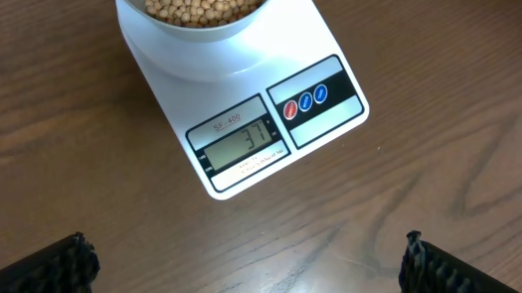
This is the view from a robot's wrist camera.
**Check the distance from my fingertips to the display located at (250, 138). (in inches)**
6.5 in

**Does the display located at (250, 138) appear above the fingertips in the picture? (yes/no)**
Yes

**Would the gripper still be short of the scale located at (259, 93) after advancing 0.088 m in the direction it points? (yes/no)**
Yes

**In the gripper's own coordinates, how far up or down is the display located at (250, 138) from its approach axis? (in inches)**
1.4 in down

